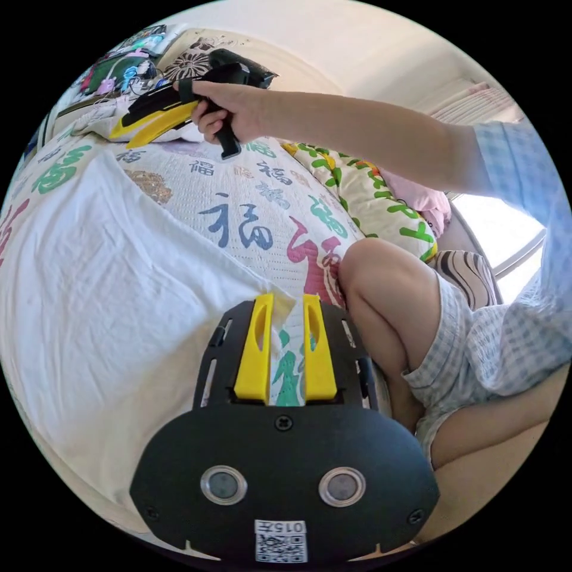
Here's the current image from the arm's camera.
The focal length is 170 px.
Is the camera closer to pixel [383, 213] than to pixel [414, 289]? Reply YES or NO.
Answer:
NO
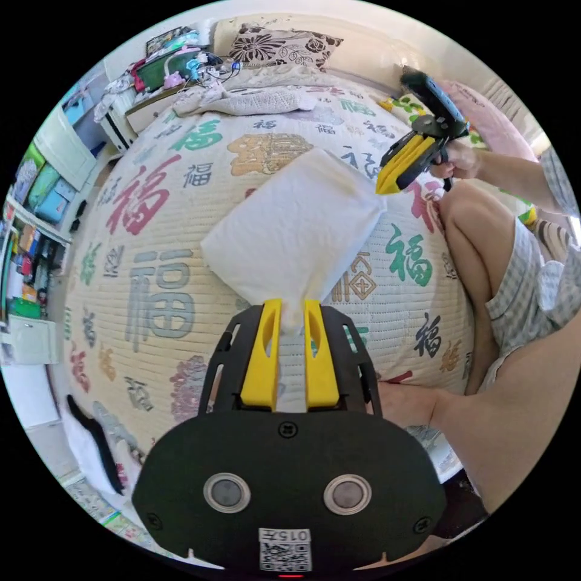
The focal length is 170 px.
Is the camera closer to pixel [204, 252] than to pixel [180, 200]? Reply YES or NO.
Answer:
YES
